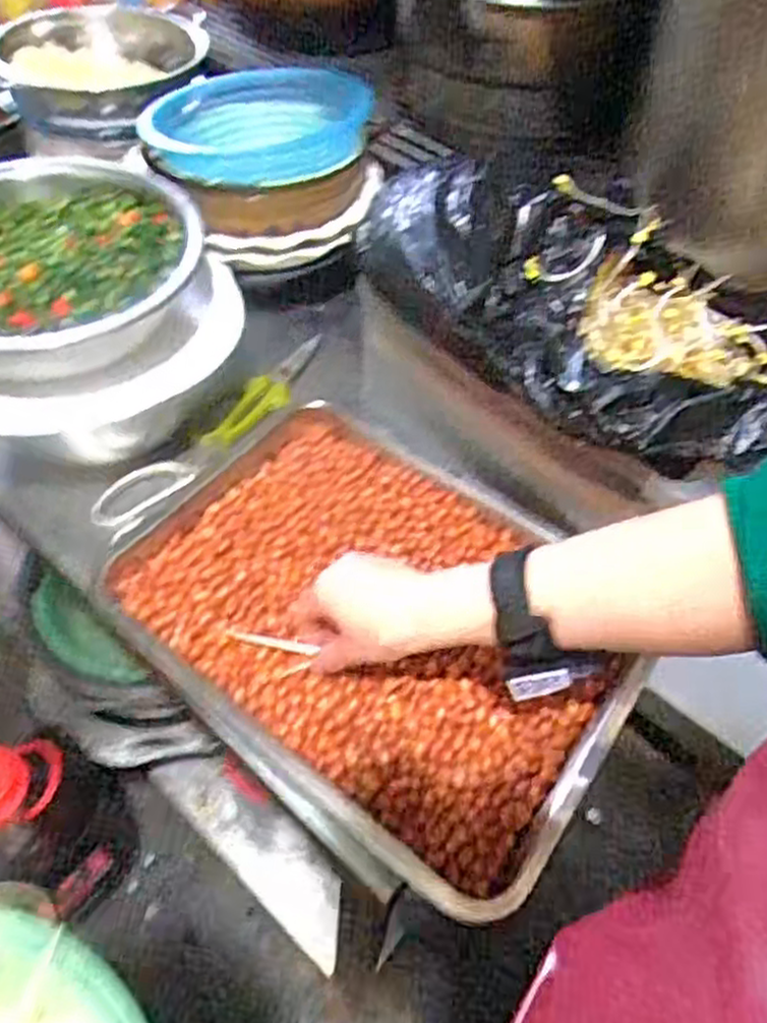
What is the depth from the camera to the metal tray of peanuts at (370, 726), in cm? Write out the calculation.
Edges: (218, 471), (564, 834)
Actual size across the view ~ 40.4 cm
Apparent size = sqrt((564 - 218)**2 + (834 - 471)**2) = 501 px
Focal length ~ 770 px
Depth = focal length * actual size / apparent size = 770 * 40.4 / 501 = 62.1 cm
